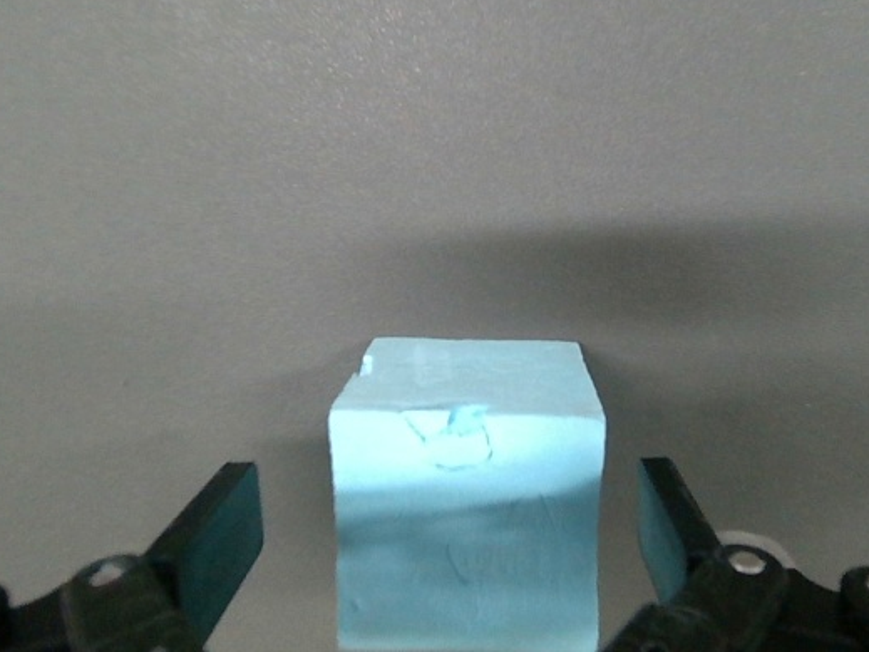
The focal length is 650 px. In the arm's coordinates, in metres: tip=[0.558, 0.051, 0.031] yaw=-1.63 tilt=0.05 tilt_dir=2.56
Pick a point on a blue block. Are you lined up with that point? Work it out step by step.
Blue block: pixel (466, 443)
Where the gripper would land: (451, 502)
Gap right in the image: about 0.006 m
Gap up in the image: about 0.025 m
Image right, in the arm's axes = (cos(yaw), sin(yaw)) = (cos(-1.63), sin(-1.63)) = (-0.059, -0.998)
Image up, in the arm's axes = (-sin(yaw), cos(yaw)) = (0.998, -0.059)
Move = gap right * image right + gap up * image up = 0.006 * (-0.059, -0.998) + 0.025 * (0.998, -0.059) = (0.025, -0.007) m
New position = tip + move = (0.558, 0.051) + (0.025, -0.007) = (0.583, 0.044) m
Length of the move = sqrt(0.025^2 + (-0.007)^2) = 0.026 m
Lined up (within 0.02 m)? 0.026 >= 0.02, so no
